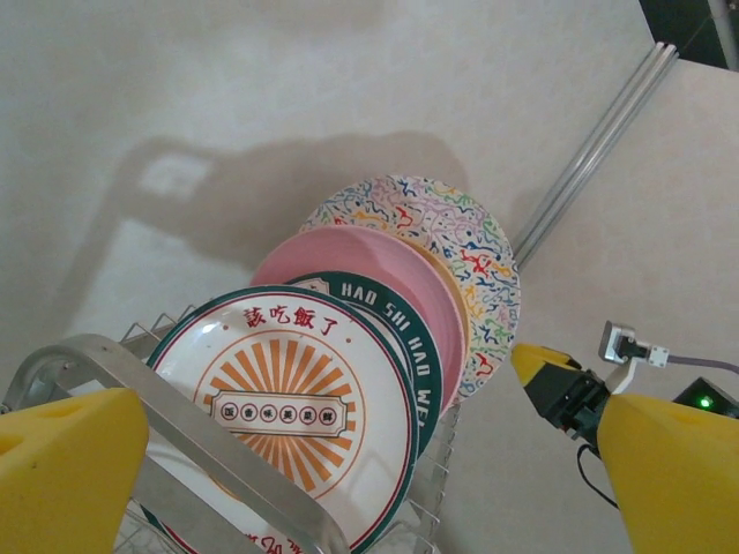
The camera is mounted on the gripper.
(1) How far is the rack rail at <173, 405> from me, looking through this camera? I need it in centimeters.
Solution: Estimated at 21.7 centimeters.
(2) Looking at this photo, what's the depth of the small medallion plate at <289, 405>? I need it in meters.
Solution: 0.292 meters, roughly.
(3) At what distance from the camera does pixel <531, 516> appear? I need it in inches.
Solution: 30.5 inches from the camera.
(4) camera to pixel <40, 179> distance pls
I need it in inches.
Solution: Its depth is about 16.6 inches.
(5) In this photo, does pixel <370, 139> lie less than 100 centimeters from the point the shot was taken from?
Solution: Yes
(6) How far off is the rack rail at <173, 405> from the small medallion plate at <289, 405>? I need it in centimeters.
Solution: The distance is about 8.9 centimeters.
